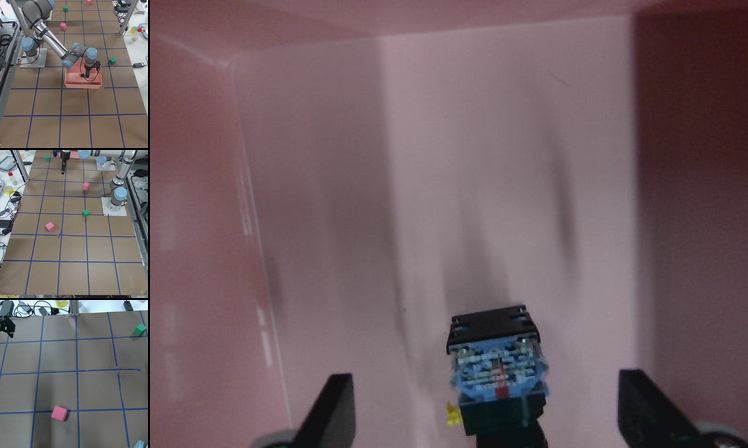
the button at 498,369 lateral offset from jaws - Right 5 millimeters.
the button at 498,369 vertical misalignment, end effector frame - Up 5 millimeters.
